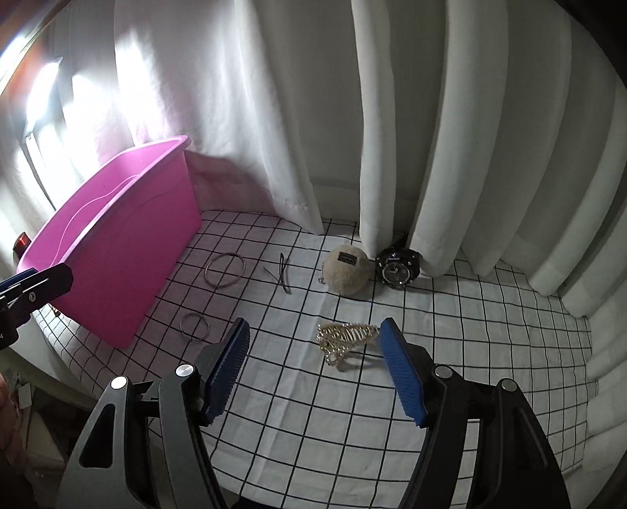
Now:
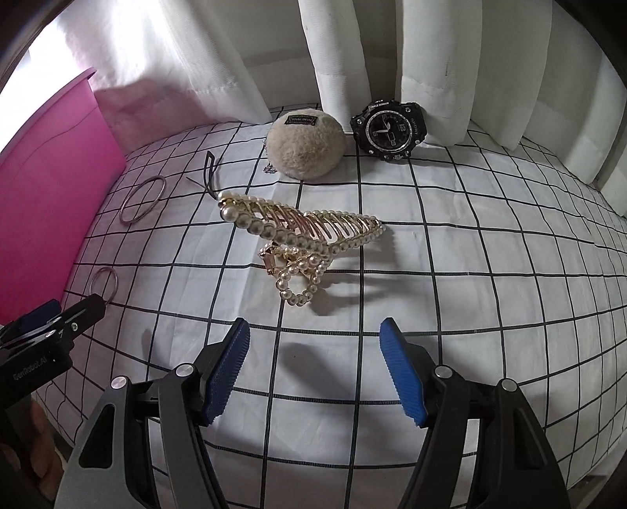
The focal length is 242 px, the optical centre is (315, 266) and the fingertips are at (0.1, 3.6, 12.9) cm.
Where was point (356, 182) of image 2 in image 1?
[370, 301]
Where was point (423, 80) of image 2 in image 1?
[425, 239]
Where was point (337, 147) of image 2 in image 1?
[364, 278]
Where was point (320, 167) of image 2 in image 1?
[352, 290]
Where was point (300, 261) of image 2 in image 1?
[338, 348]
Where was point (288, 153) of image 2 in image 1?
[337, 281]
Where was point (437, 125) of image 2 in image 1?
[429, 266]
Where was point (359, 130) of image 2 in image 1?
[378, 269]
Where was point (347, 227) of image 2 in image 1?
[361, 332]
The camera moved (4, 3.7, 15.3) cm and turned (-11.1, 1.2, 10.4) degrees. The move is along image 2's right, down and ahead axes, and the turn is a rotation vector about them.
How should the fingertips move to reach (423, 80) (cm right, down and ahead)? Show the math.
In image 1: (425, 239)
Lens distortion: too large to triangulate
Depth ≈ 14.5 cm
Right of the camera ≈ 9.2 cm
Down from the camera ≈ -16.0 cm
From the fingertips = (right, down, depth) − fingertips = (9.2, -16.0, 14.5) − (0.1, 3.6, 12.9) = (9.1, -19.6, 1.6) cm
Between the fingers? no
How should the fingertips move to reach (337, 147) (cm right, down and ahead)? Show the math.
In image 1: (364, 278)
Lens distortion: too large to triangulate
Depth ≈ 17.6 cm
Right of the camera ≈ 1.8 cm
Down from the camera ≈ -9.6 cm
From the fingertips = (right, down, depth) − fingertips = (1.8, -9.6, 17.6) − (0.1, 3.6, 12.9) = (1.7, -13.2, 4.7) cm
Between the fingers? no
